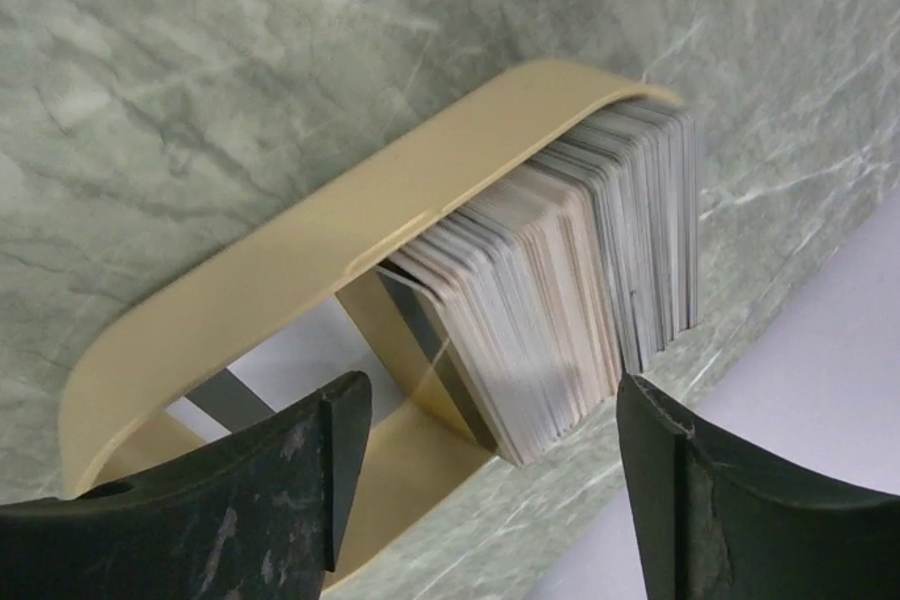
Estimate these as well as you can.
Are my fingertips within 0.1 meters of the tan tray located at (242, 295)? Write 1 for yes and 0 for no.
1
